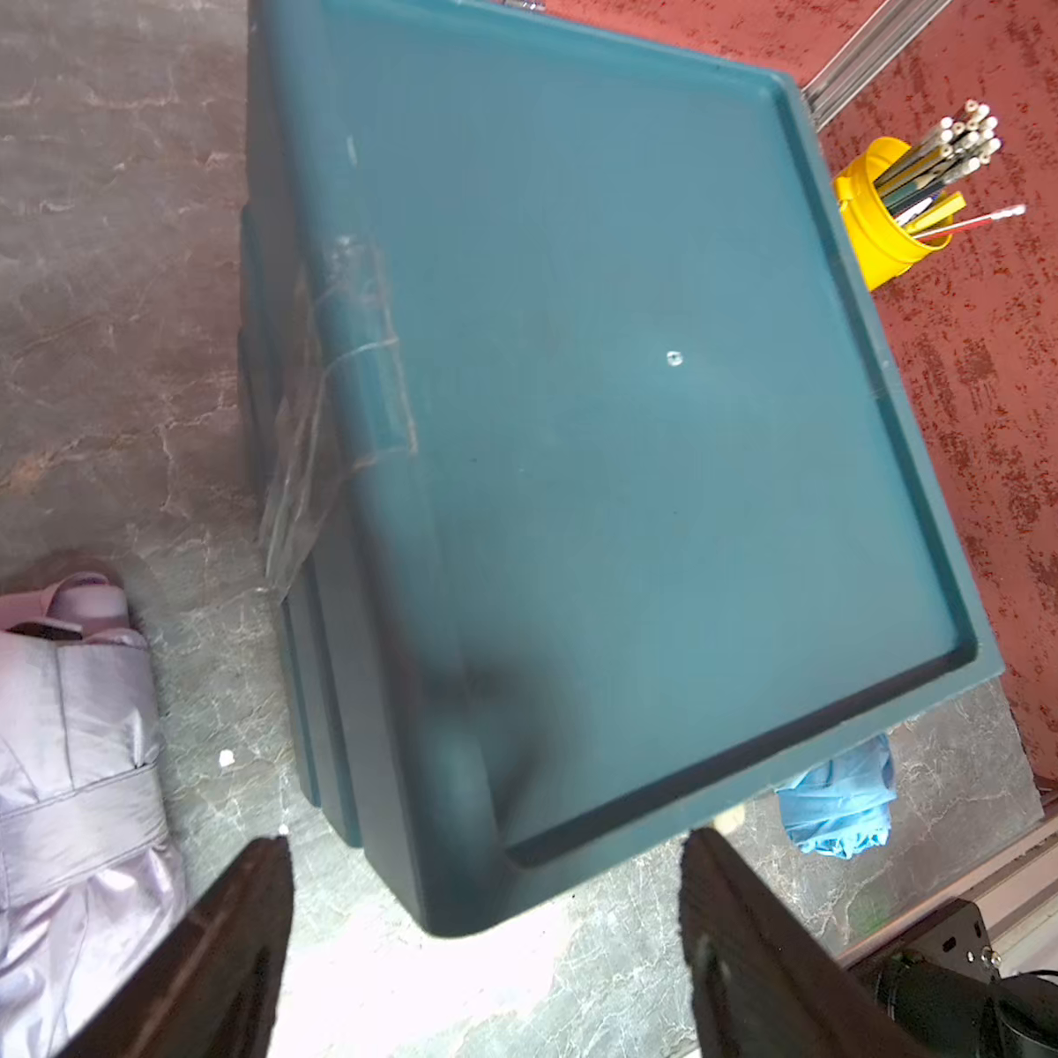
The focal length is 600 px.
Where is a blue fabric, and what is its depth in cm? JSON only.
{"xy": [834, 806], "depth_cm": 33.1}
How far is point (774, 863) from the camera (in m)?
0.401
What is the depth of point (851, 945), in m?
0.409
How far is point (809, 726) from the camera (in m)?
0.148
